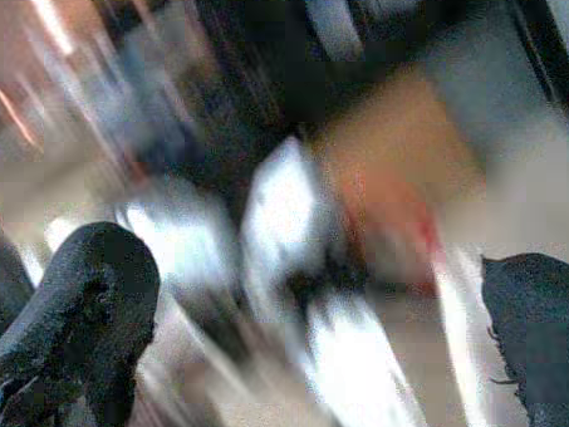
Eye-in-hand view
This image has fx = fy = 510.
straight-line distance the point at (563, 363) to the point at (78, 259) (inches): 3
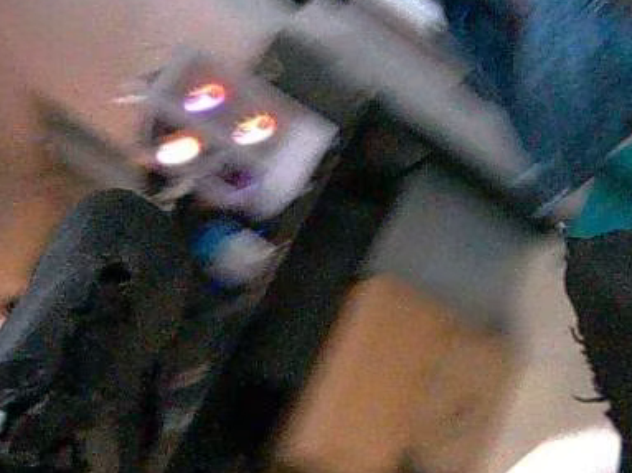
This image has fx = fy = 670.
straight-line distance the point at (611, 98) to the point at (121, 399) (inches): 15
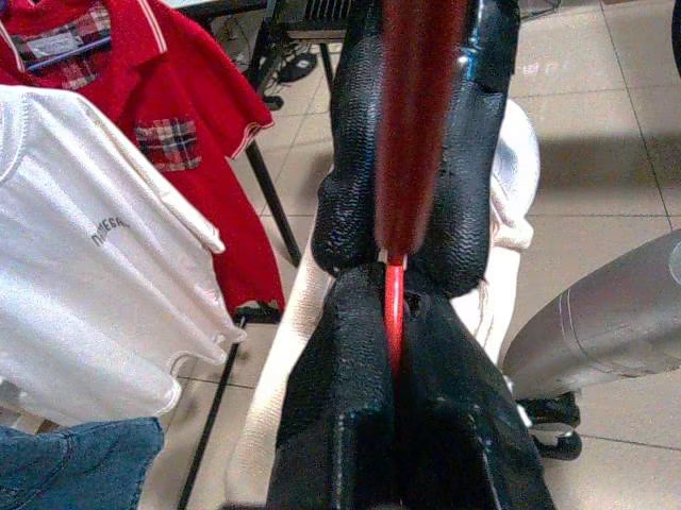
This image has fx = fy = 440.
straight-line distance the point at (42, 205) to the point at (665, 210) (inches): 50
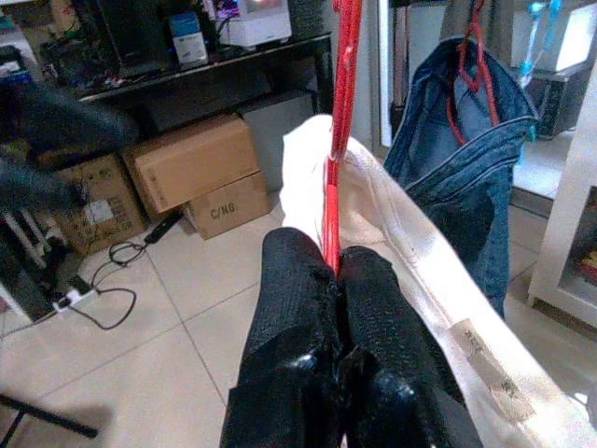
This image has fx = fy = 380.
straight-line distance the point at (101, 325) to the point at (443, 328) (inches): 57
